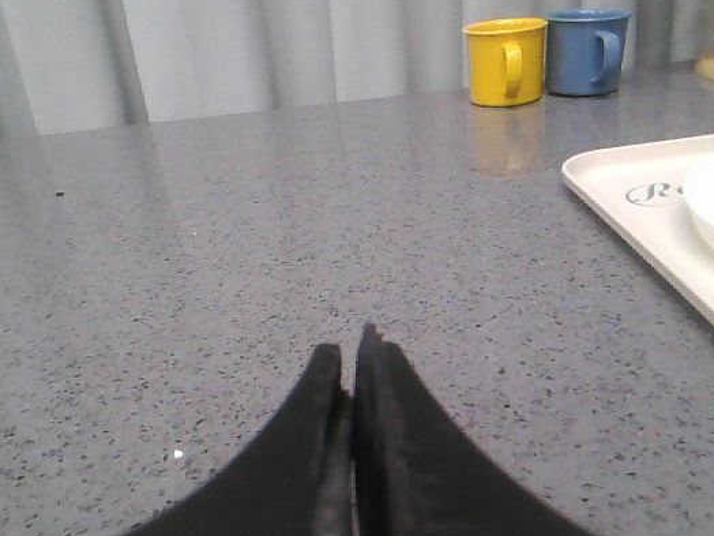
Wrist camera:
* **the spot at (645, 494) depth value:** 19.8 centimeters
* **the spot at (142, 473) vs the spot at (354, 452) closest:** the spot at (354, 452)
* **the spot at (601, 497) distance from lens:** 19.9 centimeters
* **the spot at (49, 430) to the spot at (601, 497) dist:** 19.4 centimeters
* **depth at the spot at (202, 513):** 6.8 centimeters
* **distance camera to the spot at (49, 430):** 25.4 centimeters
* **range the spot at (645, 494) to the spot at (202, 513):** 16.8 centimeters
